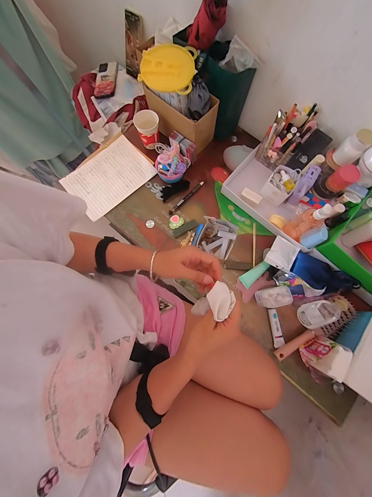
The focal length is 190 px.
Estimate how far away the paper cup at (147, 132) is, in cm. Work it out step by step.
Edges: (137, 112), (154, 148)
Physical size across the line of sight ≈ 12.7 cm
Size in pixels = √((154 − 137)² + (148 − 112)²) = 40 px
Distance = focal length × physical size ÷ size in pixels = 190 × 12.7 ÷ 40 = 60.3 cm
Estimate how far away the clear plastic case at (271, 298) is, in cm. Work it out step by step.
Edges: (256, 301), (291, 293)
Physical size across the line of sight ≈ 9.1 cm
Size in pixels = √((291 − 256)² + (301 − 293)²) = 36 px
Distance = focal length × physical size ÷ size in pixels = 190 × 9.1 ÷ 36 = 48.0 cm
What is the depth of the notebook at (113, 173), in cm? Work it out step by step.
Edges: (86, 213), (151, 163)
Physical size across the line of sight ≈ 26.1 cm
Size in pixels = √((151 − 86)² + (213 − 163)²) = 82 px
Distance = focal length × physical size ÷ size in pixels = 190 × 26.1 ÷ 82 = 60.5 cm
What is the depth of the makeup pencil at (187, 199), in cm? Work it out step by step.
Edges: (169, 214), (204, 181)
Physical size across the line of sight ≈ 14.9 cm
Size in pixels = √((204 − 169)² + (214 − 181)²) = 48 px
Distance = focal length × physical size ÷ size in pixels = 190 × 14.9 ÷ 48 = 59.0 cm
